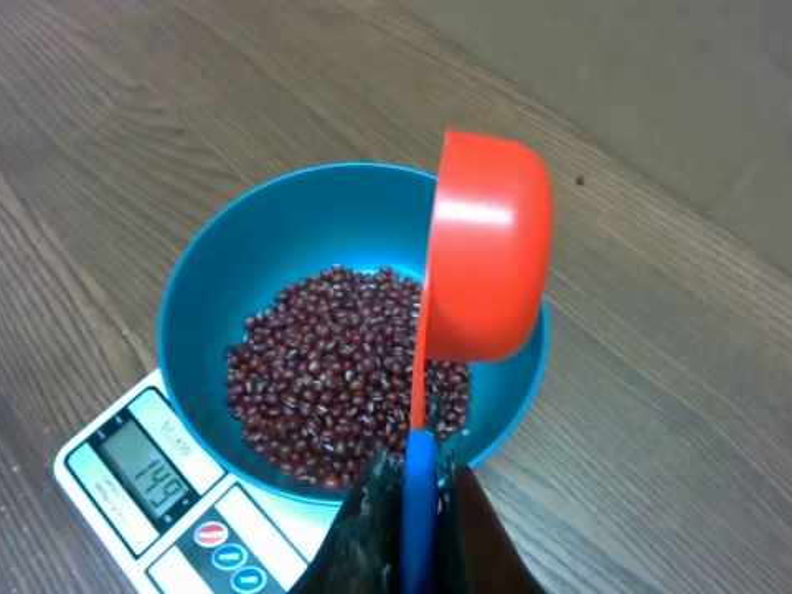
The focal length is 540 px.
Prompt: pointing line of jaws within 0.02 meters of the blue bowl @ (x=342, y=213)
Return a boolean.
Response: False

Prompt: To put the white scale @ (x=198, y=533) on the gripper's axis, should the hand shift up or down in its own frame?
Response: Down

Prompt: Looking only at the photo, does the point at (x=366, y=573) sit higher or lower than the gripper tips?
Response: Lower

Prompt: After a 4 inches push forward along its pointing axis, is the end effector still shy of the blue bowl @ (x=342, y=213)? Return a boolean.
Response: True

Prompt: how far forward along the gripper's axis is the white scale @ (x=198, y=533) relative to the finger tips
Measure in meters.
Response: 0.12 meters

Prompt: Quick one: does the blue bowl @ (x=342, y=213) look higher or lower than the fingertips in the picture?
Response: Higher

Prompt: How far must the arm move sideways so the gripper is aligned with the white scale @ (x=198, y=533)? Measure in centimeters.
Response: 12 centimeters left

